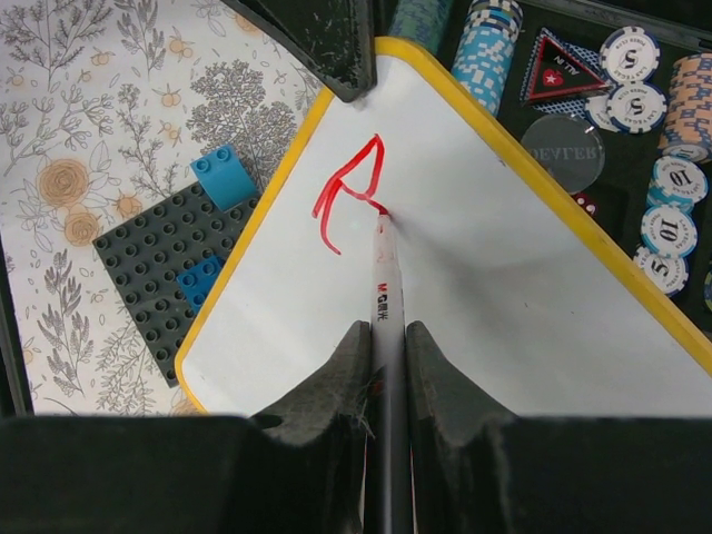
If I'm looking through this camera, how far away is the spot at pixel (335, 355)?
It's about 0.114 meters away.

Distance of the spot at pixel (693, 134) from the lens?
Roughly 0.306 meters.

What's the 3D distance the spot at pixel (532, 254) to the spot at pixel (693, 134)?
Straight line: 0.242 meters.

